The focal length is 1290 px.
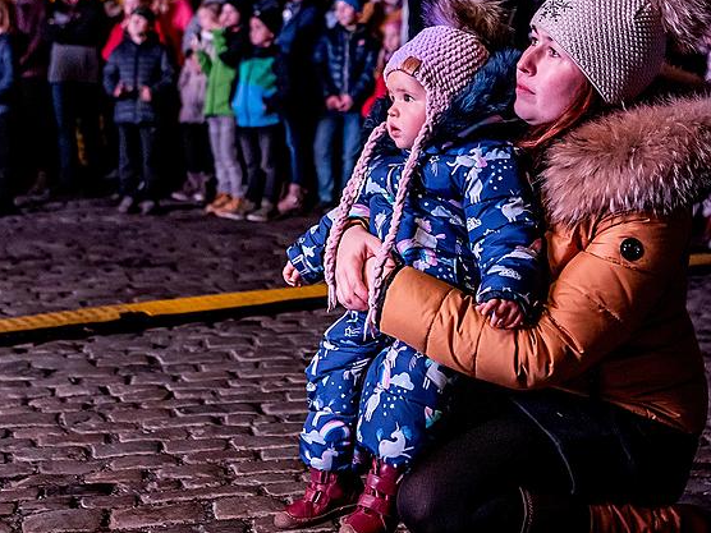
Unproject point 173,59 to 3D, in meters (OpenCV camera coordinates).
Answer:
(-1.90, -2.16, 13.48)

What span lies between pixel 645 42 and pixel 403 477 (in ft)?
3.80

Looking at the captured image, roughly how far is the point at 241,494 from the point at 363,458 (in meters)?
0.61

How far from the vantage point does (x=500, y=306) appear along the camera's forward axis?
2.73 m

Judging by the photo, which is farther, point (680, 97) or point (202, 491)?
point (202, 491)

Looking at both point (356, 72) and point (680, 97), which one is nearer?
point (680, 97)

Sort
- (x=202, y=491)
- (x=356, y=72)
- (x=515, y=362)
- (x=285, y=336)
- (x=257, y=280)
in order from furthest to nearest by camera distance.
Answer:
1. (x=356, y=72)
2. (x=257, y=280)
3. (x=285, y=336)
4. (x=202, y=491)
5. (x=515, y=362)

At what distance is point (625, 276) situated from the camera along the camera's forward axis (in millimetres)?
2772

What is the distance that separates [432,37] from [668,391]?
3.51 feet

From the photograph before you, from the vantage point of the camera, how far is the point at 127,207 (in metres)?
12.4

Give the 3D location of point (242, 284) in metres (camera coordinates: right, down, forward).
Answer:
(-0.71, 0.11, 8.15)

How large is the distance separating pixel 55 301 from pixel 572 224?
5113 mm

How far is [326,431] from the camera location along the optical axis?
3.45 m

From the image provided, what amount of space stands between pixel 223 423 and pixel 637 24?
250 cm

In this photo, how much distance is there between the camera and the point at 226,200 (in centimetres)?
1250

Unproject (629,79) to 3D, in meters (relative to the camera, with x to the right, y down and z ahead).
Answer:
(0.63, -0.43, 2.93)

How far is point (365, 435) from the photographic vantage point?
126 inches

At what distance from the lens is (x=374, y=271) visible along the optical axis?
2.95m

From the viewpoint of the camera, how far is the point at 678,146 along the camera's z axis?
278 cm

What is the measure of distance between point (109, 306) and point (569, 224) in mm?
4750

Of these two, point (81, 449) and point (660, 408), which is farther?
point (81, 449)

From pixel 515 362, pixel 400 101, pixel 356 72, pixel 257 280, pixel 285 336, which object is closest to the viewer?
pixel 515 362

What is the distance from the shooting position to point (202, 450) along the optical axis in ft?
14.6
